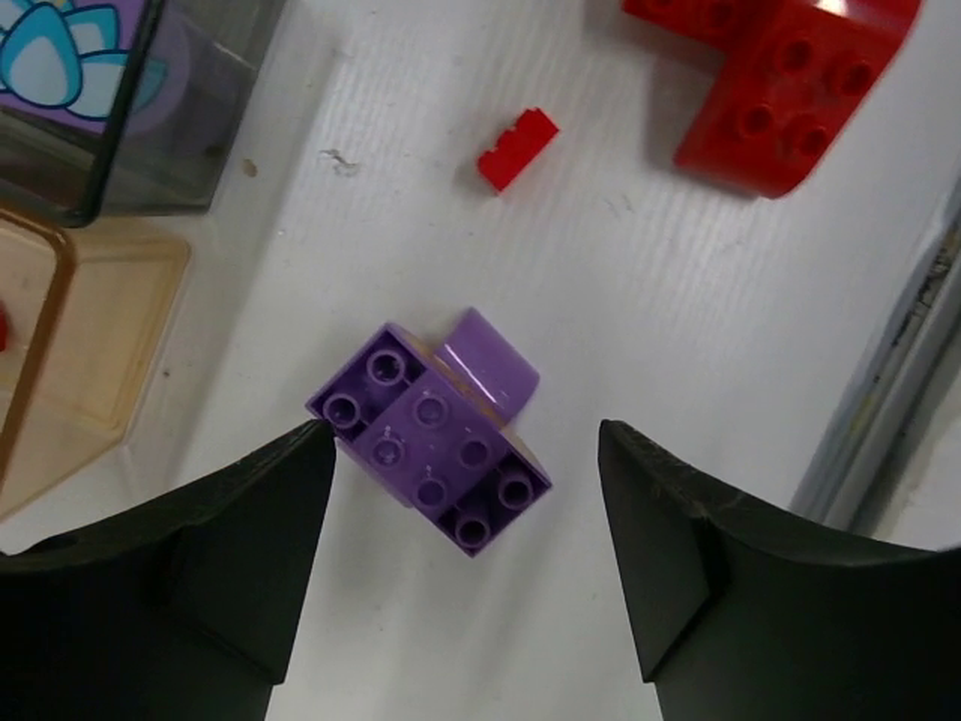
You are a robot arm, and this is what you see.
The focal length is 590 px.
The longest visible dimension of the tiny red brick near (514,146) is 2.4 cm.
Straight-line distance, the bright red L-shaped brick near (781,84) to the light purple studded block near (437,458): 12.8 cm.
